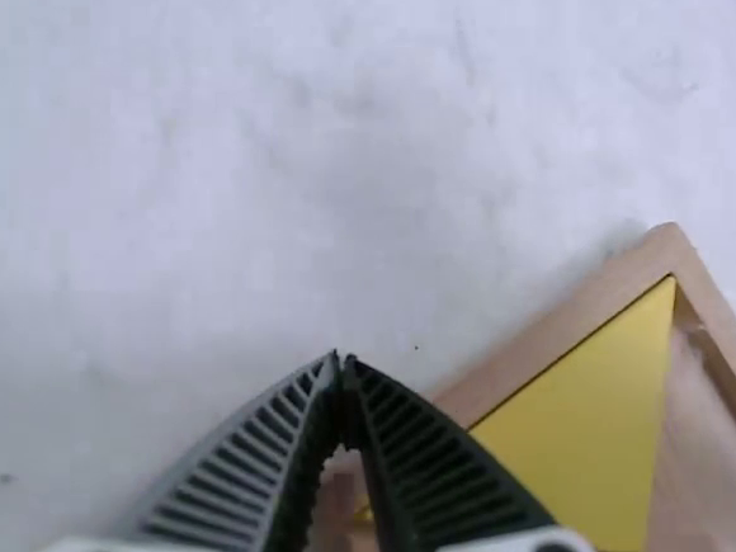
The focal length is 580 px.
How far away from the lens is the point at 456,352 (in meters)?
0.135

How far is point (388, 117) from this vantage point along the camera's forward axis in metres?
0.134

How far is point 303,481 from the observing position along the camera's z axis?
100 mm

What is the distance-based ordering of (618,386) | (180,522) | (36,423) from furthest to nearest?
(618,386), (36,423), (180,522)

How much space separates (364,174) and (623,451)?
3.46 inches

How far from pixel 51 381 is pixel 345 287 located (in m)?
0.062

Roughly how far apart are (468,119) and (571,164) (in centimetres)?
2.9

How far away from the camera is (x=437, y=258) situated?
0.135 meters

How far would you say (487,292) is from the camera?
138 mm

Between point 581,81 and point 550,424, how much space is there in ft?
0.280

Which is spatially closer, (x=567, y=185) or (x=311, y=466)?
(x=311, y=466)

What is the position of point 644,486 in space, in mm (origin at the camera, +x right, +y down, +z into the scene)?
(64, 49, 137)

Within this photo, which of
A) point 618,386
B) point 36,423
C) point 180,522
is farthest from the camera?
point 618,386

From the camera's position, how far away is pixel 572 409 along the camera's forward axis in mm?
134

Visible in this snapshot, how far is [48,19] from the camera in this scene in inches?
4.65

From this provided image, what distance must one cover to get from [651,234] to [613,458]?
0.054 meters

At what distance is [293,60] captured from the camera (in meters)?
0.130

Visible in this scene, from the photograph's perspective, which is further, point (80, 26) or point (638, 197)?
point (638, 197)

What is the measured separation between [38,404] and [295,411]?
0.051 meters

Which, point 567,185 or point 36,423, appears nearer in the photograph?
point 36,423

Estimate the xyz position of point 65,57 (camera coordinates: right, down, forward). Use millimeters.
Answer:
(-63, -45, 118)

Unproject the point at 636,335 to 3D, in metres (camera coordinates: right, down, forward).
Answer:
(0.063, 0.014, 0.138)

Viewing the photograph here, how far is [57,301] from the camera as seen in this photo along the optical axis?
0.115m
